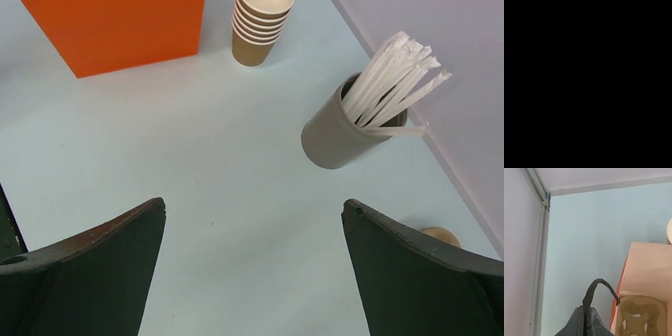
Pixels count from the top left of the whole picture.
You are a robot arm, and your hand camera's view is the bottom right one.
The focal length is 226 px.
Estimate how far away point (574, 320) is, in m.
0.119
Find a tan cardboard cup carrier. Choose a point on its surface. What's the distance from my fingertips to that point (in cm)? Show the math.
Where the fingertips would meet: pixel (585, 312), depth ~ 14.9 cm
Tan cardboard cup carrier: pixel (641, 323), depth ~ 42.2 cm
Forward = object depth - fingertip depth = 42.2 - 14.9 = 27.3 cm
Right of the fingertips ~ 10.1 cm
Down from the fingertips ~ 5.2 cm
Distance = sqrt(forward**2 + right**2 + down**2) = sqrt(27.3**2 + 10.1**2 + 5.2**2) = 29.6 cm
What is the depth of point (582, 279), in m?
0.551
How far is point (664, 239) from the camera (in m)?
0.548
